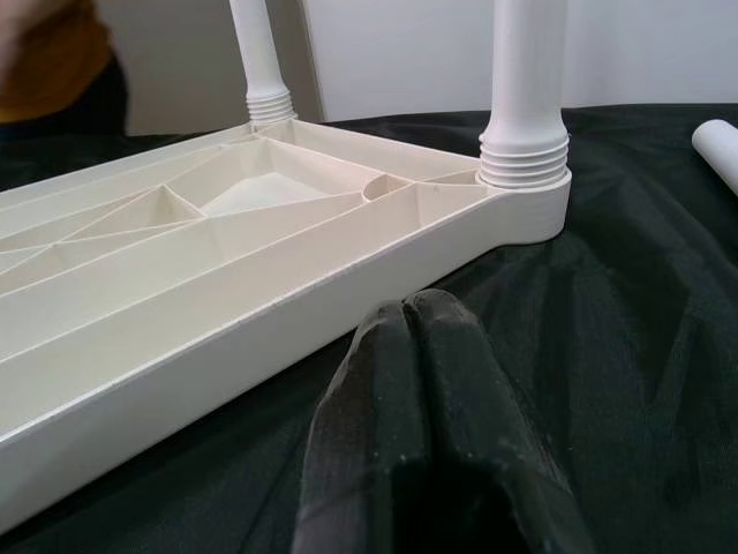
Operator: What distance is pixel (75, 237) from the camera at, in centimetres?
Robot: Around 26.6 centimeters
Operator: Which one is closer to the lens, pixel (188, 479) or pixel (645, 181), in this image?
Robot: Pixel (188, 479)
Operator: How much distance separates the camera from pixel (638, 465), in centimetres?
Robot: Around 13.2 centimeters
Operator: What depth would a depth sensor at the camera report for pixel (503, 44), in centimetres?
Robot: Around 21.7 centimeters
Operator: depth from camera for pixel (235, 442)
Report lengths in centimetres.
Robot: Around 16.2 centimeters
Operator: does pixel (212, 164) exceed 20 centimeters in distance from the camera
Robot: Yes
